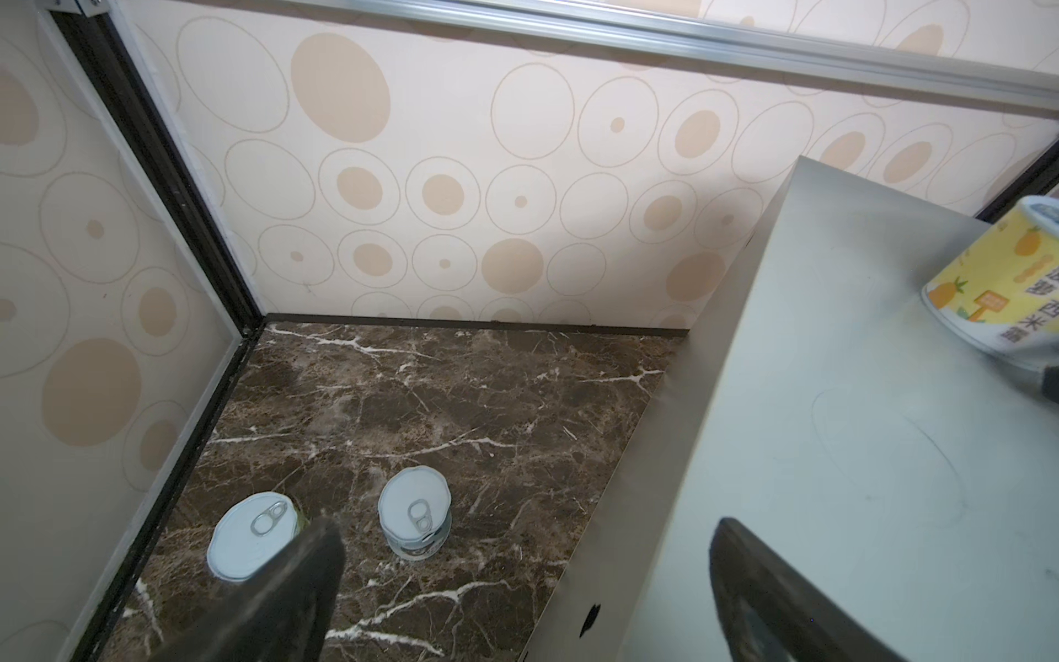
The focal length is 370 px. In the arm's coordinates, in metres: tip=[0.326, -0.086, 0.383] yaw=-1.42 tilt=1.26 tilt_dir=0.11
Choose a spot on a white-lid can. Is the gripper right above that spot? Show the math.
White-lid can: at (259, 525)
Going straight down, the gripper lands at: (509, 577)
Gap right in the image ≈ -0.217 m
Gap up in the image ≈ 0.105 m
Image right, in the arm's axes = (cos(yaw), sin(yaw)) = (cos(-1.42), sin(-1.42)) = (0.150, -0.989)
Image up, in the arm's axes = (-sin(yaw), cos(yaw)) = (0.989, 0.150)
Move = gap right × image right + gap up × image up = -0.217 × (0.150, -0.989) + 0.105 × (0.989, 0.150) = (0.071, 0.230) m
Target = tip + move = (0.326, -0.086) + (0.071, 0.230) = (0.397, 0.144) m
Distance to move = √(0.071² + 0.230²) = 0.241 m
Lined up (within 0.02 m)? 0.241 ≥ 0.02, so no
